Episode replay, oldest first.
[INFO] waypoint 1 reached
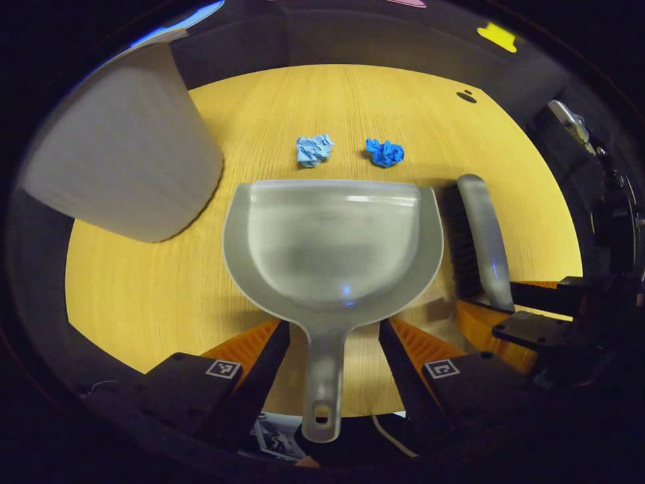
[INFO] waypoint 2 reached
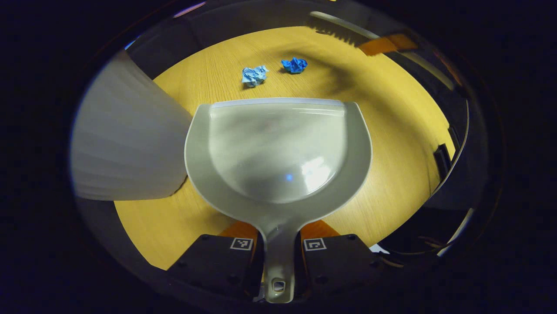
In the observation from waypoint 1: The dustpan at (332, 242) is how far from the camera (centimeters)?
21.1
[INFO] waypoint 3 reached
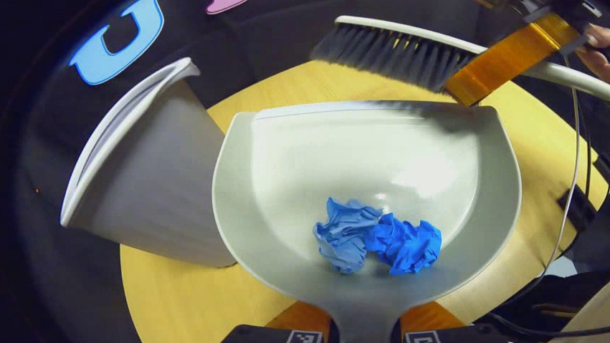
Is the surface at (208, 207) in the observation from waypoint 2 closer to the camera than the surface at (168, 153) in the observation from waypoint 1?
No.
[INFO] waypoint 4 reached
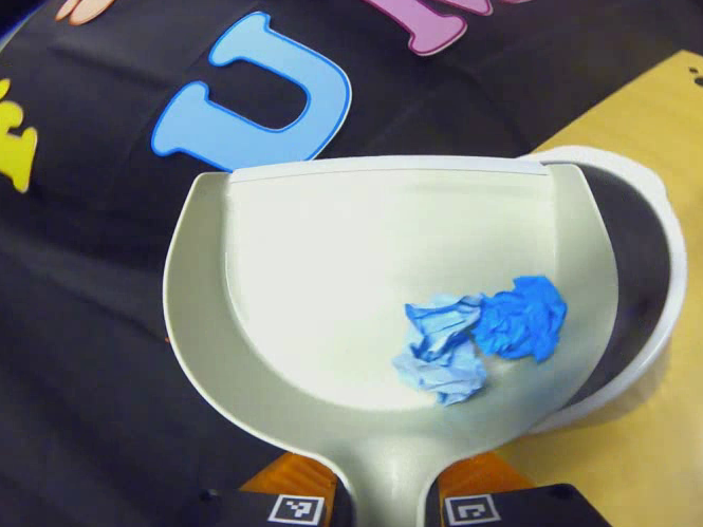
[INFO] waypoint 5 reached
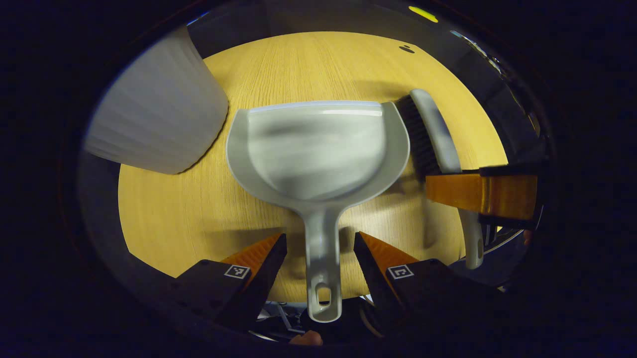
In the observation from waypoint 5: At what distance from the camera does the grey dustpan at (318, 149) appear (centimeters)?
17.5
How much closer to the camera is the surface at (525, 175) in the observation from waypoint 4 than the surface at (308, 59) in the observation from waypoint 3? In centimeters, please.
38.4
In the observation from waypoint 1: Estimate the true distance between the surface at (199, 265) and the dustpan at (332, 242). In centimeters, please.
17.0
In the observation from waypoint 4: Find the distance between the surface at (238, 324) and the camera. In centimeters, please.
16.5
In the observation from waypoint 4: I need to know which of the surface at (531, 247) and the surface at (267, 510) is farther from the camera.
surface at (531, 247)
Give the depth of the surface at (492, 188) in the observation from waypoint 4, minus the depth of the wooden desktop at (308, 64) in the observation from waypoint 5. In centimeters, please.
-5.7
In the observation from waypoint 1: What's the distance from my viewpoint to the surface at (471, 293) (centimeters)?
19.3
